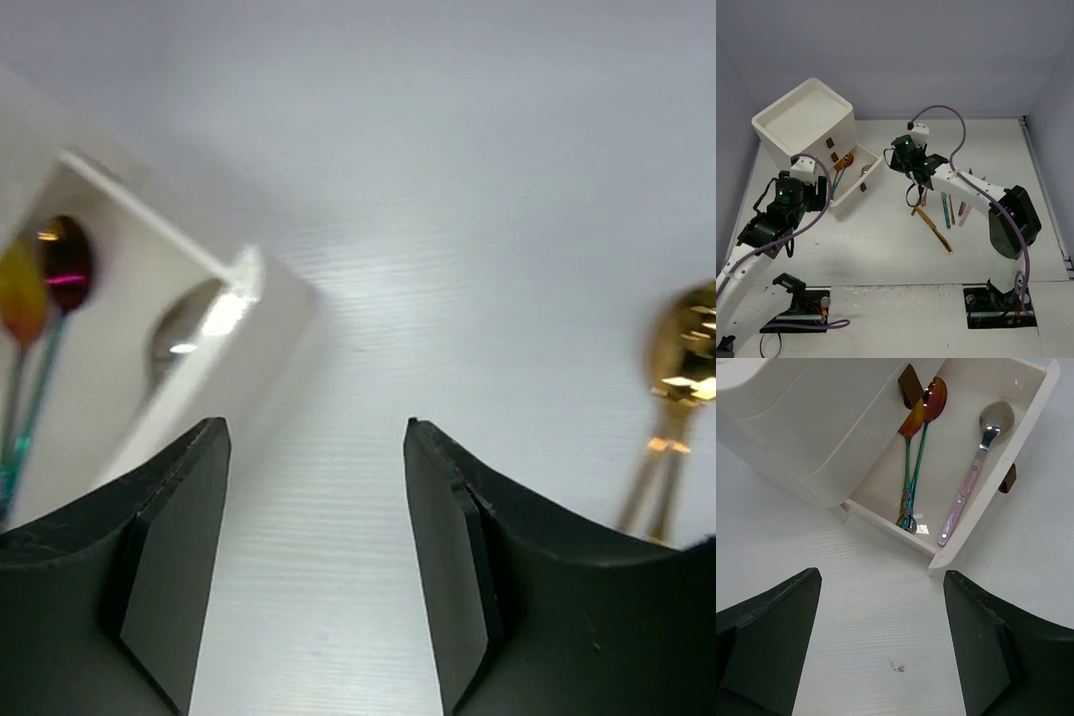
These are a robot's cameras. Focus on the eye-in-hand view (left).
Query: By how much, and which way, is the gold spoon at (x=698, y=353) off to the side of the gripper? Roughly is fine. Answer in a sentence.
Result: The lateral move that lines the hand up with the gold spoon at (x=698, y=353) is 0.16 metres to the right.
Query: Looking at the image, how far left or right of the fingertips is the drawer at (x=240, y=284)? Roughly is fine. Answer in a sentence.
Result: The side offset from the fingertips to the drawer at (x=240, y=284) works out to 0.03 metres to the left.
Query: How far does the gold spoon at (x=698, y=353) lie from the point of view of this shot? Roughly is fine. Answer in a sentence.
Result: In camera coordinates, the gold spoon at (x=698, y=353) has a depth of 0.25 metres.
